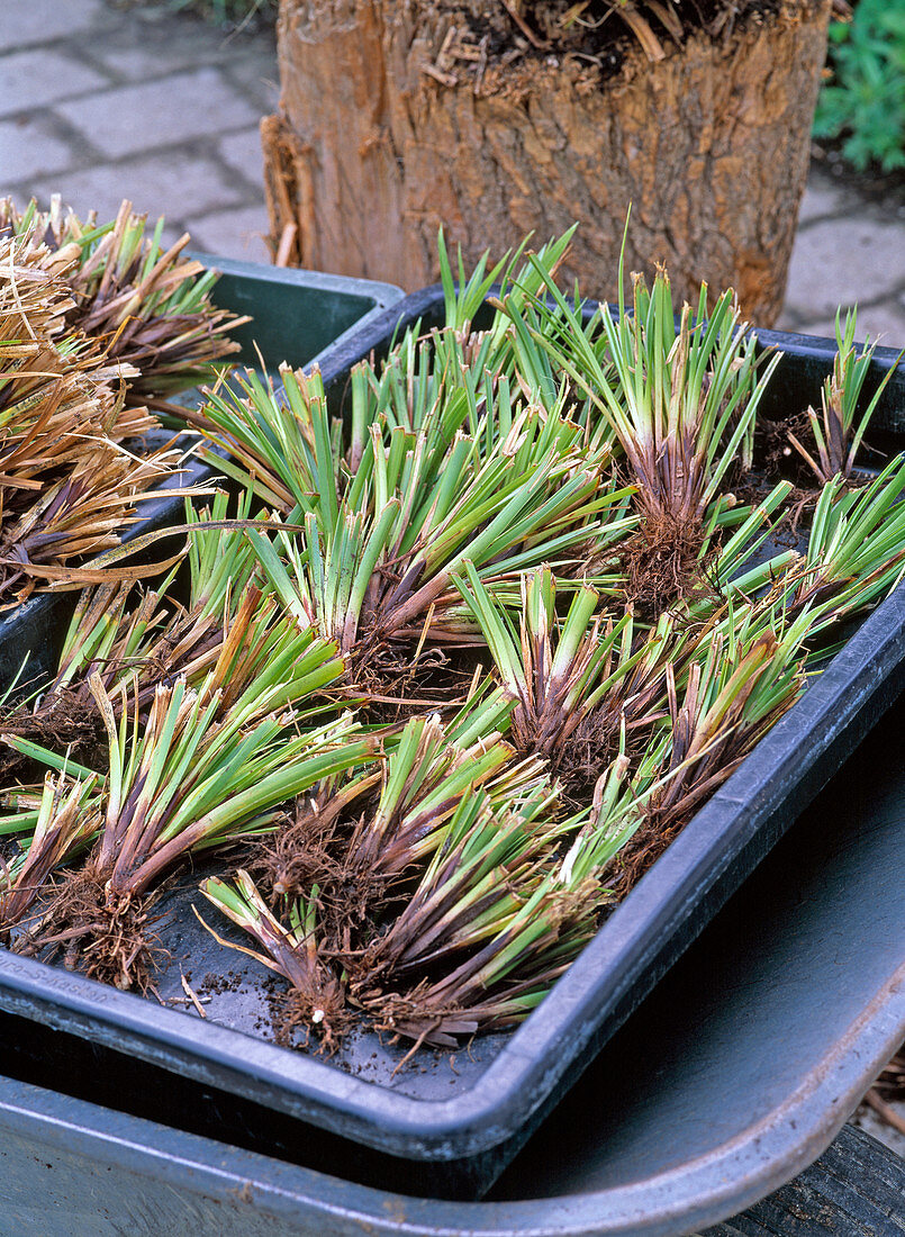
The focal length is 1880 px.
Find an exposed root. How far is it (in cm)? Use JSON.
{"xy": [101, 931], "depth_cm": 79.7}
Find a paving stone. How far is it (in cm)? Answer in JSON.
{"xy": [151, 187], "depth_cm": 183.2}
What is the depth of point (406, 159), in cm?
111.7
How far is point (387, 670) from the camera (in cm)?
86.7
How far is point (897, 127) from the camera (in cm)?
187.5
